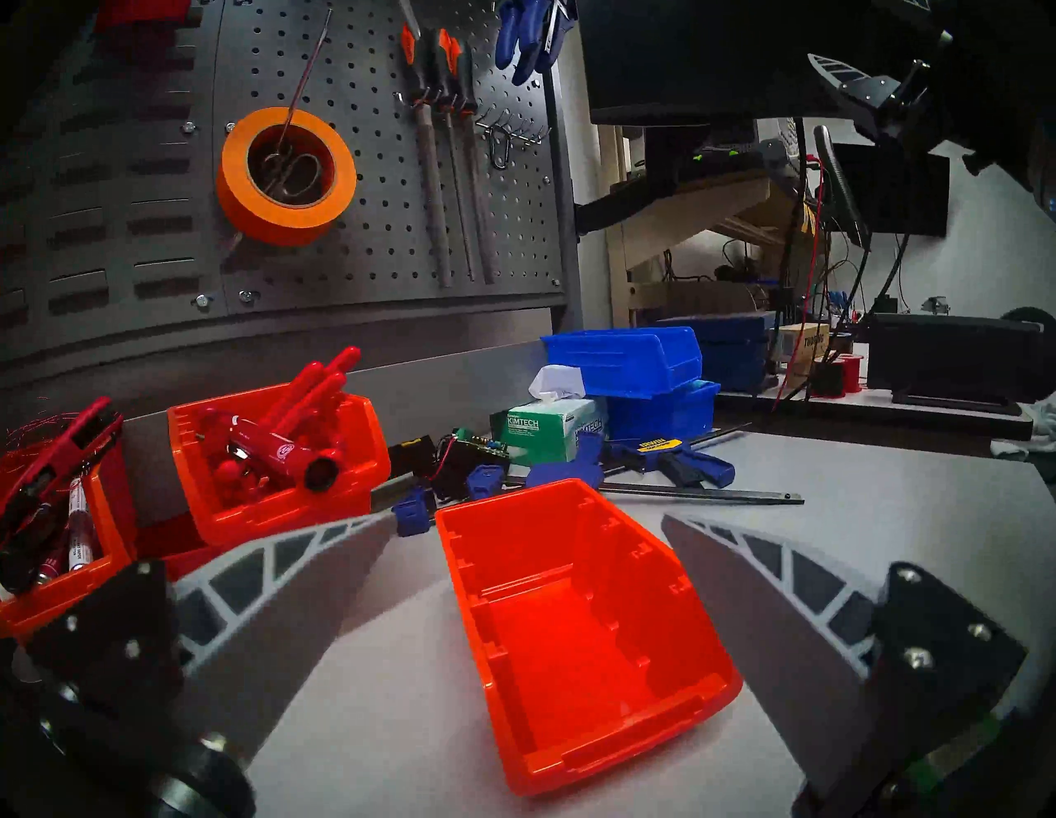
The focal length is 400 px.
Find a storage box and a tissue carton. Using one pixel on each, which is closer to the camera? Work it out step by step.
Storage box: pixel (576, 641), depth: about 23.1 cm
Tissue carton: pixel (549, 428), depth: about 48.2 cm
Comparison: 23.1 < 48.2
Closer: storage box
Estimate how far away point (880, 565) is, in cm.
24.7
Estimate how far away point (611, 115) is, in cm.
37.2
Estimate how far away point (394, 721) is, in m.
0.184
